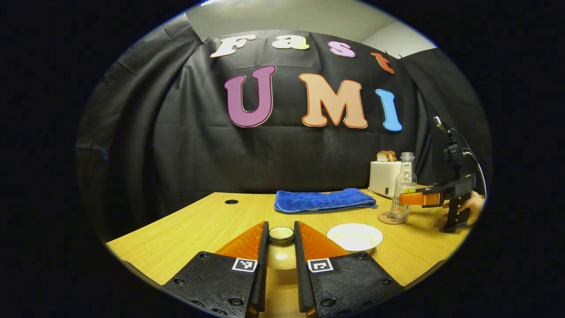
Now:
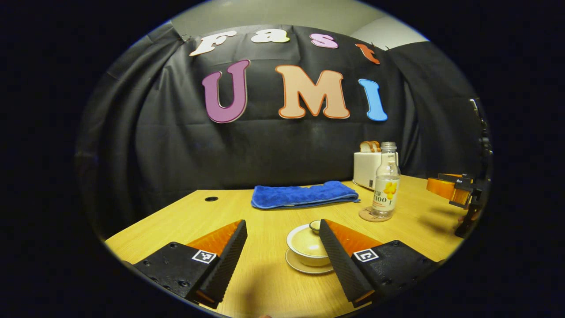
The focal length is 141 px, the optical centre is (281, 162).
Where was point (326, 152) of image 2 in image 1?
[345, 160]
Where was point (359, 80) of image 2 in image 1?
[376, 90]
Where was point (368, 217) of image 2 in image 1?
[387, 220]
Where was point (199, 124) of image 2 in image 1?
[221, 127]
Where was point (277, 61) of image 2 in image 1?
[300, 69]
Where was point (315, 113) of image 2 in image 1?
[336, 122]
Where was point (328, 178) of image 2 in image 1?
[345, 185]
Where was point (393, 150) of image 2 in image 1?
[411, 159]
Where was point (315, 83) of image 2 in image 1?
[336, 92]
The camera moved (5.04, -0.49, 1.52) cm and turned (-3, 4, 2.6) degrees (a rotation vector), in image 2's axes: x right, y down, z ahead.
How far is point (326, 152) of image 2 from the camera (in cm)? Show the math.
In image 1: (345, 160)
Lens distortion: small
With the camera's turn undone = (345, 160) rotated by (3, -4, -2.6) degrees = (333, 150)
Shift in x = 333 - 326 = 7 px, too small to triangulate
Depth ~ 62.2 cm
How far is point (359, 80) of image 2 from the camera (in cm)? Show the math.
In image 1: (376, 90)
Lens distortion: too large to triangulate
Depth ~ 56.1 cm
